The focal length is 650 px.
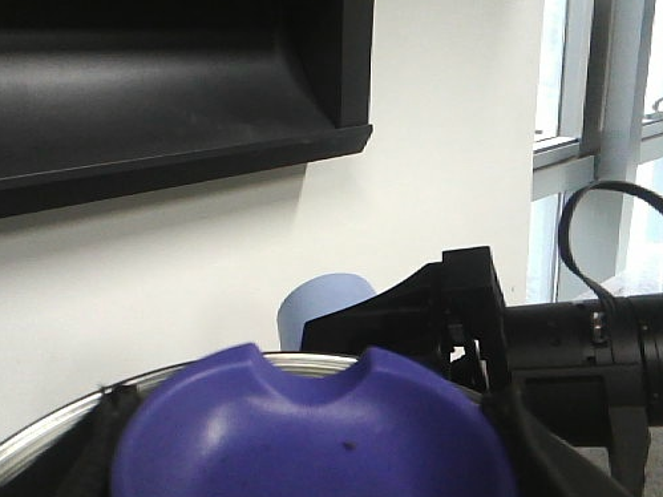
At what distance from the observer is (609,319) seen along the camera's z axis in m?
0.274

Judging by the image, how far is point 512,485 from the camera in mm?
82

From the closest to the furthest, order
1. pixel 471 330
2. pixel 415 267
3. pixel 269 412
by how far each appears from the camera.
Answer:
pixel 269 412
pixel 471 330
pixel 415 267

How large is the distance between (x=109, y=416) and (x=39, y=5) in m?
0.361

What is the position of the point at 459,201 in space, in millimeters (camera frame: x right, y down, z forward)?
(145, -54, 749)

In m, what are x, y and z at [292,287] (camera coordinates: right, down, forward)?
(-0.035, 0.036, 0.597)

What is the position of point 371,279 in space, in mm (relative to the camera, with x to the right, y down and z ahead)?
(41, 32, 670)

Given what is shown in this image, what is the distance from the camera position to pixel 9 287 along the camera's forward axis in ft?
1.378

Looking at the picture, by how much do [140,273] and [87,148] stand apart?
12.8 cm

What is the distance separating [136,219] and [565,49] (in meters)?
1.418

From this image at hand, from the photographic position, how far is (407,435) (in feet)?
0.291

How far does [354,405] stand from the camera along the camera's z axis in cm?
9.2

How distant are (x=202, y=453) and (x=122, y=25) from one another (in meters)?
0.386

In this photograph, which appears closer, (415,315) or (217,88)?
(415,315)

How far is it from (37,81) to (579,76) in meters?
1.485

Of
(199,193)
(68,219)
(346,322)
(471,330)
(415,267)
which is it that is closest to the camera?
(471,330)

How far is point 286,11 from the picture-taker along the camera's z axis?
1.633 ft

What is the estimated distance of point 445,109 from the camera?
693mm

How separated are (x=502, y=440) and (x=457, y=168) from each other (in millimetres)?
667

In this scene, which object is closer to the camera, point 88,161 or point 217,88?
point 88,161

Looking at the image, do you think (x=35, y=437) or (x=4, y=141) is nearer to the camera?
(x=35, y=437)

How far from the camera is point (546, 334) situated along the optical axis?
27.9cm

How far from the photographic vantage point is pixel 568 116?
165.6cm
